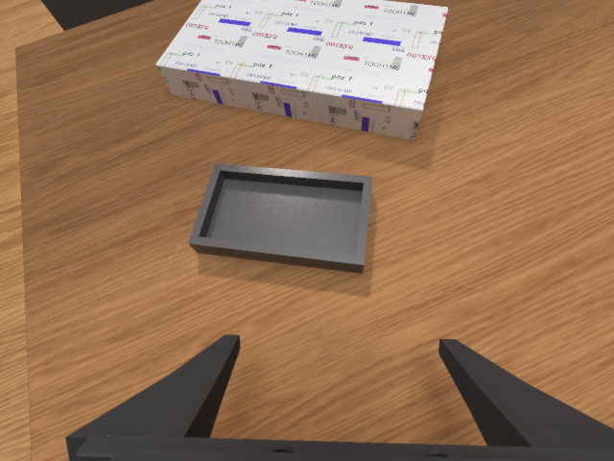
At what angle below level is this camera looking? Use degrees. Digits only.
64
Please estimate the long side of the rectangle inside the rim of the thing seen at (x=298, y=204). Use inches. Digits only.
3.7
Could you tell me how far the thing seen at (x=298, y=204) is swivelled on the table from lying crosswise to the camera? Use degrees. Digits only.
9
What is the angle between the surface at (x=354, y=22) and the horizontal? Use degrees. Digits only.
0
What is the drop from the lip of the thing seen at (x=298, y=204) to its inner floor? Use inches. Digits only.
0.4
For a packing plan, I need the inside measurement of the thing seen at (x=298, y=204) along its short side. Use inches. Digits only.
1.9
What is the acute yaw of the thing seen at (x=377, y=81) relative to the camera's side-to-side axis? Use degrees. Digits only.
18
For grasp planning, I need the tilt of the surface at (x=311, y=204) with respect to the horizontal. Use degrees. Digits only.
0
